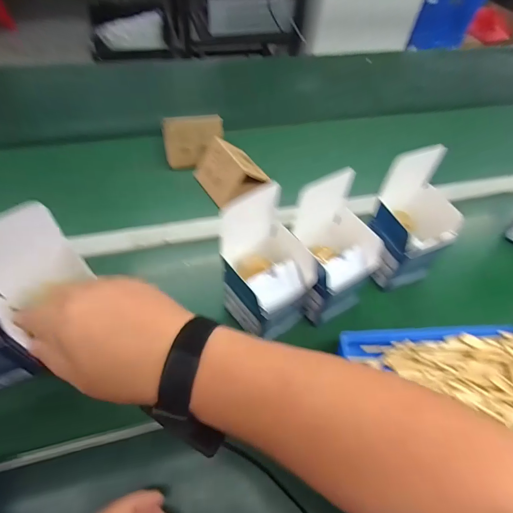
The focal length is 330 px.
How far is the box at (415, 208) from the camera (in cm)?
46.9
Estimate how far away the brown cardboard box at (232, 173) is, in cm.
58.7
